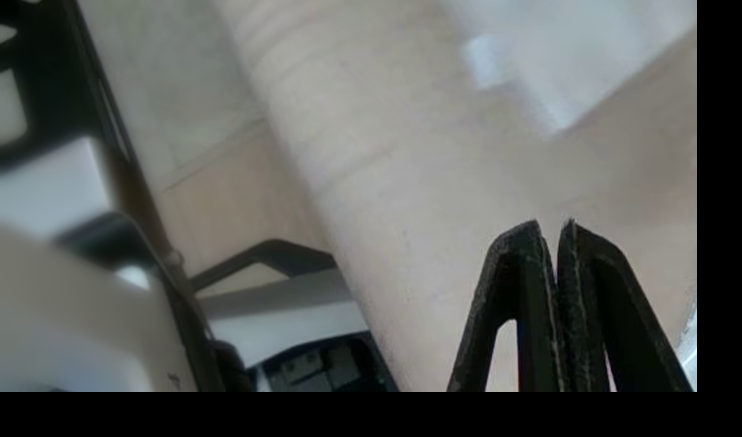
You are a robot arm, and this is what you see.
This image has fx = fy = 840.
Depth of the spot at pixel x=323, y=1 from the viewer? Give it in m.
0.367m.
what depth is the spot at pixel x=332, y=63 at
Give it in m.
0.355m.
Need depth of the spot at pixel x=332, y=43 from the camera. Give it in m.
0.358m.
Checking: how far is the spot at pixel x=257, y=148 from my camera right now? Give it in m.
1.311m.
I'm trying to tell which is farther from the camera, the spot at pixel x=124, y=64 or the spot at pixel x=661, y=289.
The spot at pixel x=124, y=64.
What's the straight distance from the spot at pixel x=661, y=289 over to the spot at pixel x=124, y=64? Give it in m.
1.315m.
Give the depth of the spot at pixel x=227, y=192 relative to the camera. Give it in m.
1.303m.
